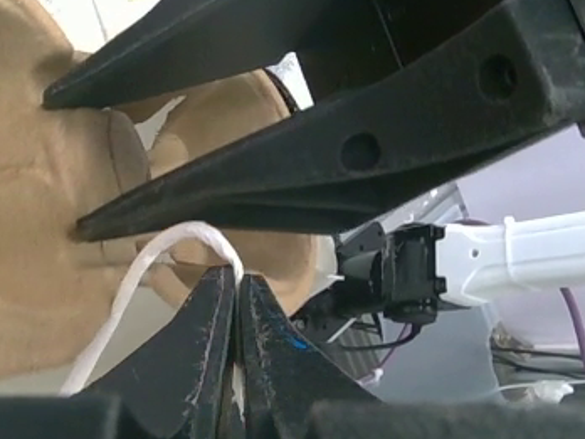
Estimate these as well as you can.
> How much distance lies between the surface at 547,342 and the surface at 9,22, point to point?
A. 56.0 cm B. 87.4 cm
B
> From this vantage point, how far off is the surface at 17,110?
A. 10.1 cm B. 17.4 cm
B
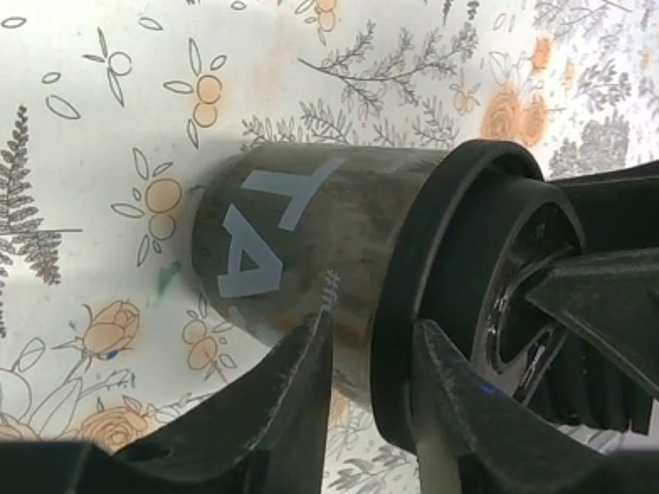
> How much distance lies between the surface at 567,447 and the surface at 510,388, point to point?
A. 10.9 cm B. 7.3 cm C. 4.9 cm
A
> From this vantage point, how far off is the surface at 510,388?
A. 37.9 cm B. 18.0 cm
B
